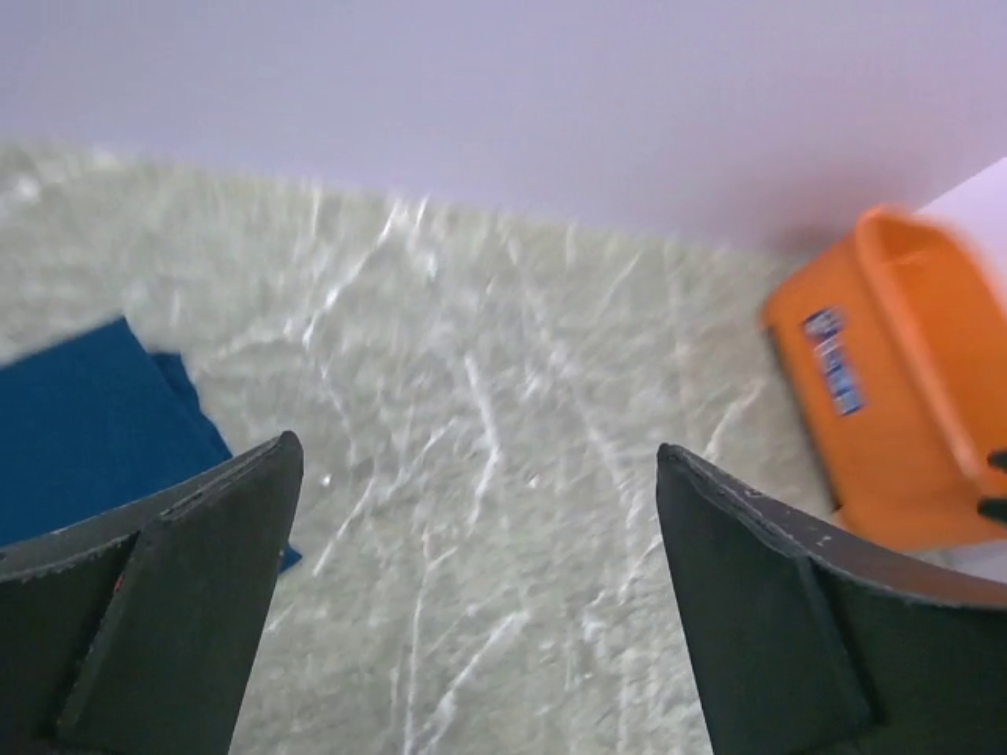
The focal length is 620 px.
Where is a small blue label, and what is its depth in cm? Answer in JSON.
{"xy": [823, 329], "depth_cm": 69.5}
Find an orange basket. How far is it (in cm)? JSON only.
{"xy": [889, 329], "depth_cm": 62.3}
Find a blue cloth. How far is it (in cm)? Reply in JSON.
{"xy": [106, 428], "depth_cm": 39.2}
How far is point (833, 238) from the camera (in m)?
0.87
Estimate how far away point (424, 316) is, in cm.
55.1
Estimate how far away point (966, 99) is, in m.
0.63
